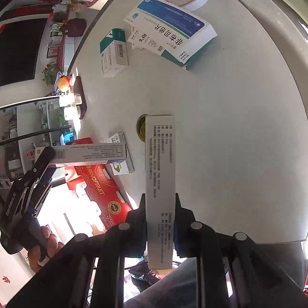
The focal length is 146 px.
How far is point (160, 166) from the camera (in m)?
0.077
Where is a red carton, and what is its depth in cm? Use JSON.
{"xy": [103, 189], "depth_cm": 35.8}
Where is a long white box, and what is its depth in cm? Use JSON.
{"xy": [158, 177], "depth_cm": 7.7}
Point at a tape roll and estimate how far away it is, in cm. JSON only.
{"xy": [141, 128], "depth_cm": 25.7}
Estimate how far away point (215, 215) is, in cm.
20.8
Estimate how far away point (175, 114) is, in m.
0.205
